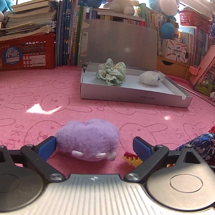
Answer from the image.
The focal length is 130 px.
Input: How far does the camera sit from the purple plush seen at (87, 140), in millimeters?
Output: 125 millimeters
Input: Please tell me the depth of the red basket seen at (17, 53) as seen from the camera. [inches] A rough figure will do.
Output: 17 inches
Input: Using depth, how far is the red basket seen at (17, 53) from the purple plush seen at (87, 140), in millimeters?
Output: 497 millimeters
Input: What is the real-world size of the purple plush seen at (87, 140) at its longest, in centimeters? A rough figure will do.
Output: 7 centimeters
